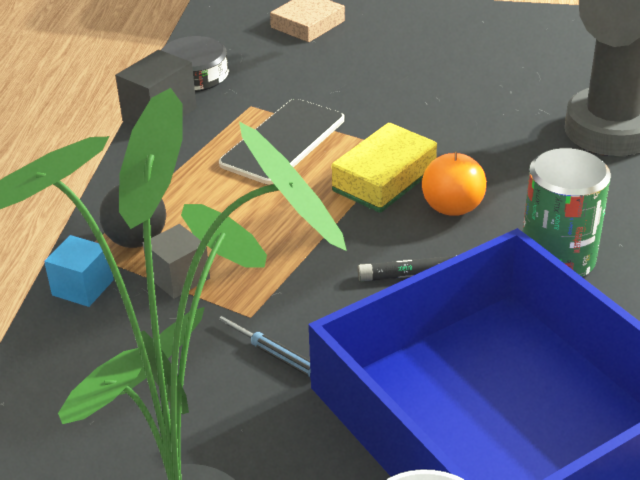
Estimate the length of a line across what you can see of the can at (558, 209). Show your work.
Actual size ≈ 7.2 cm
Endpoints: (526, 204), (603, 217)
Apparent size = √((603 - 526)² + (217 - 204)²) = 78 px
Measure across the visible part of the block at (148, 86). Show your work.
Actual size ≈ 8.8 cm
Endpoints: (118, 92), (193, 78)
Apparent size = √((193 - 118)² + (92 - 78)²) = 76 px
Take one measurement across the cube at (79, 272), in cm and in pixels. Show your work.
Actual size ≈ 6.0 cm
Endpoints: (56, 249), (100, 294)
Apparent size = √((100 - 56)² + (294 - 249)²) = 63 px
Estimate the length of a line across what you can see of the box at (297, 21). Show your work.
Actual size ≈ 9.9 cm
Endpoints: (270, 21), (344, 21)
Apparent size = 344 - 270 = 74 px
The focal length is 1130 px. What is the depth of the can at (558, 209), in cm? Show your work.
Depth = focal length × actual size / apparent size = 1130 × 7.2 / 78 = 104.3 cm
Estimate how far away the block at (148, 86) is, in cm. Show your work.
Depth = focal length × actual size / apparent size = 1130 × 8.8 / 76 = 130.8 cm
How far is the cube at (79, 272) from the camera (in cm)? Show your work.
Depth = focal length × actual size / apparent size = 1130 × 6.0 / 63 = 107.6 cm
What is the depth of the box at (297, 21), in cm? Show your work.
Depth = focal length × actual size / apparent size = 1130 × 9.9 / 74 = 151.2 cm
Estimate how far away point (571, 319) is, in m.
1.000
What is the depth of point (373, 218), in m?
1.175
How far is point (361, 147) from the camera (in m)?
1.212
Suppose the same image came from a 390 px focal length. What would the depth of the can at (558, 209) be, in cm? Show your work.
Depth = focal length × actual size / apparent size = 390 × 7.2 / 78 = 36.0 cm
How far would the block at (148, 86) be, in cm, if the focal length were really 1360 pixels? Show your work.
Depth = focal length × actual size / apparent size = 1360 × 8.8 / 76 = 157.5 cm
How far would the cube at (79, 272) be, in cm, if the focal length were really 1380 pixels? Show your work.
Depth = focal length × actual size / apparent size = 1380 × 6.0 / 63 = 131.4 cm
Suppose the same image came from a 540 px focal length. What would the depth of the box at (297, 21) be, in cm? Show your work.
Depth = focal length × actual size / apparent size = 540 × 9.9 / 74 = 72.2 cm
